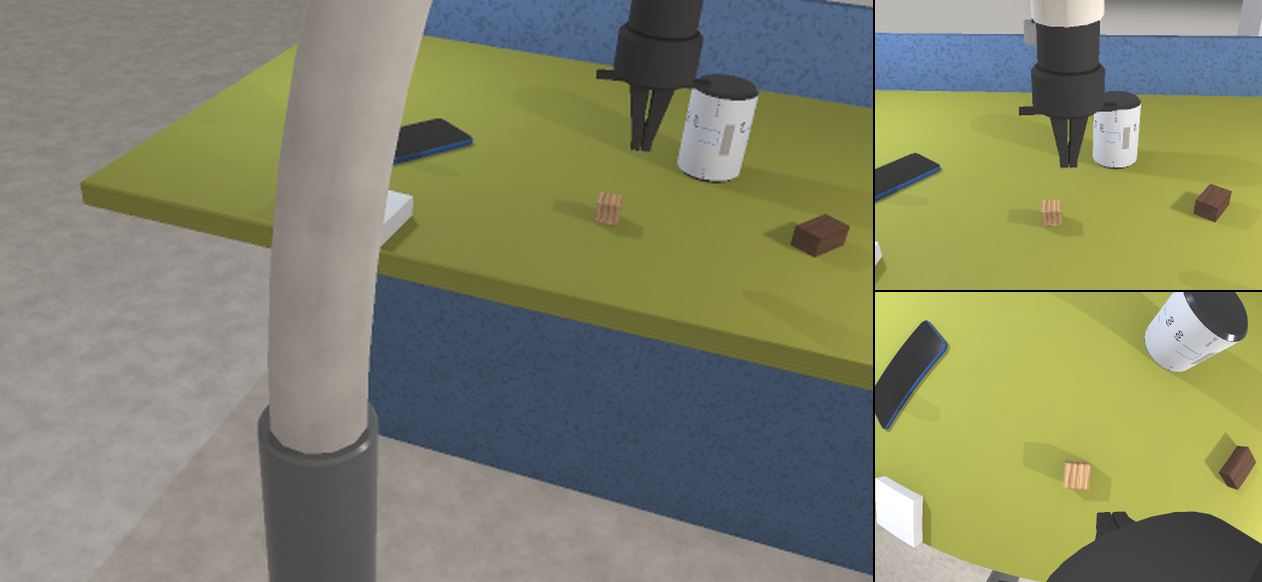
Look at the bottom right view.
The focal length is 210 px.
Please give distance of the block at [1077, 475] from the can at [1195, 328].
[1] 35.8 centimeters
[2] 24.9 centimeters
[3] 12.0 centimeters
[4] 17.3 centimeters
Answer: 4
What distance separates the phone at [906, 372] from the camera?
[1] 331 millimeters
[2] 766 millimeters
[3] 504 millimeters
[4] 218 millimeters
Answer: 4
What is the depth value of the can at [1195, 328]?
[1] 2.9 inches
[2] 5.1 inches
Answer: 2
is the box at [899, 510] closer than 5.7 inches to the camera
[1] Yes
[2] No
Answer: 2
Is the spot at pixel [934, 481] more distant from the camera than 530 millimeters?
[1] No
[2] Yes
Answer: 1
